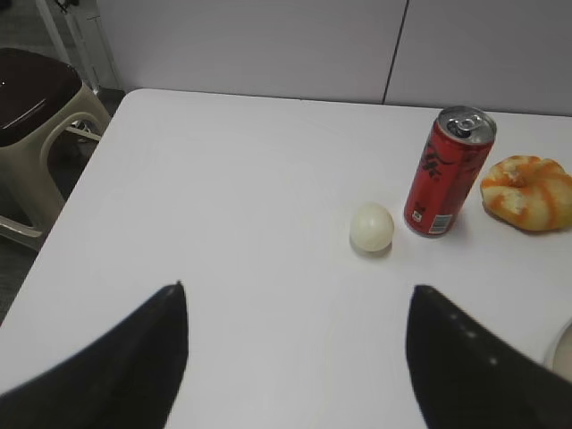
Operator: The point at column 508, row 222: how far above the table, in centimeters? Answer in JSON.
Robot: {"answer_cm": 0.0}
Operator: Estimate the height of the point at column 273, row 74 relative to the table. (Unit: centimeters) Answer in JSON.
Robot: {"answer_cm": 3.6}
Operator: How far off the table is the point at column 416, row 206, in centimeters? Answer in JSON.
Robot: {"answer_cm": 3.9}
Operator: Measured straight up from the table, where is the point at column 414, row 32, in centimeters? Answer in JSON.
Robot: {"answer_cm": 11.0}
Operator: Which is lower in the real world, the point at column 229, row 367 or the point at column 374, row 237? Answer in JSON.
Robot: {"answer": "point at column 229, row 367"}
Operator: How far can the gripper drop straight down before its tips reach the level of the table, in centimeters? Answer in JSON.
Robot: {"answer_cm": 28.2}
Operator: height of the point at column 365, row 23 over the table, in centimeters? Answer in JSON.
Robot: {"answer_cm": 11.9}
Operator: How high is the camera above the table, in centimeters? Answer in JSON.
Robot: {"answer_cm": 39.3}
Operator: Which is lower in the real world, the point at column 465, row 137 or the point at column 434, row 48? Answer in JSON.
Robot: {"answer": "point at column 434, row 48"}
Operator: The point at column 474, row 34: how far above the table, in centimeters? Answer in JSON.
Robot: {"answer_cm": 11.1}
